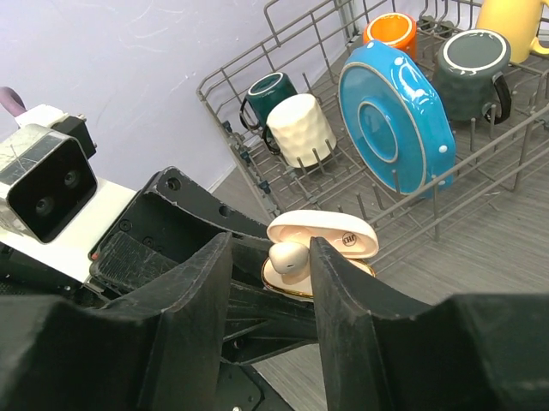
Which is closer to the camera if you compare the point at (356, 108) and the point at (189, 226)?
A: the point at (356, 108) B: the point at (189, 226)
B: the point at (189, 226)
Which is closer to the camera if you compare the point at (308, 48) and the point at (480, 105)?
A: the point at (308, 48) B: the point at (480, 105)
B: the point at (480, 105)
Which is closer to the camera if you compare the point at (127, 139) and the point at (325, 308)?
A: the point at (127, 139) B: the point at (325, 308)
B: the point at (325, 308)
How far apart, point to point, are the point at (189, 226) and the point at (356, 108)?
A: 17 inches B: 12 inches
B: 12 inches
